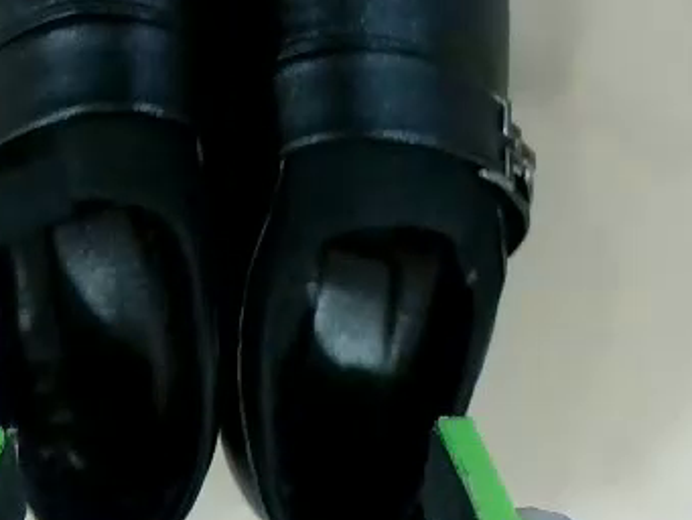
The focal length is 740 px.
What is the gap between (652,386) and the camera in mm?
317

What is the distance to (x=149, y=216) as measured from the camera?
0.466 ft

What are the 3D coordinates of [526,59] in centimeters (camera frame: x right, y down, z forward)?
(6.5, -6.9, 24.8)

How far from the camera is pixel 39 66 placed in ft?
0.46

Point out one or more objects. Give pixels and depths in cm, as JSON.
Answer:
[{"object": "shoes", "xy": [220, 104], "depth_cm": 15.8}]

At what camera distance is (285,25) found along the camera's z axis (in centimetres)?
15.6

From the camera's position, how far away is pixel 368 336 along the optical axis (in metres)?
0.17

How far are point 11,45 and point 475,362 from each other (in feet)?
0.44

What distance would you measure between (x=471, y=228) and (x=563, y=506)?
0.23 m

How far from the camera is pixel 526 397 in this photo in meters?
0.30

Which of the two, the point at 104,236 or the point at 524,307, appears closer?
the point at 104,236

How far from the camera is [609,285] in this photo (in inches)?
11.45

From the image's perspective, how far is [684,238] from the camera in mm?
291

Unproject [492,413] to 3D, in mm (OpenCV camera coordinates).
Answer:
(62, 63, 300)

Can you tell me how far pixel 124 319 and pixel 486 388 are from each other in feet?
0.60

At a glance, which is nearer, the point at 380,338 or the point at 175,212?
the point at 175,212

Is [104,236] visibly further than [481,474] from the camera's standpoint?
Yes

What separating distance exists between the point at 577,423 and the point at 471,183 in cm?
19.3
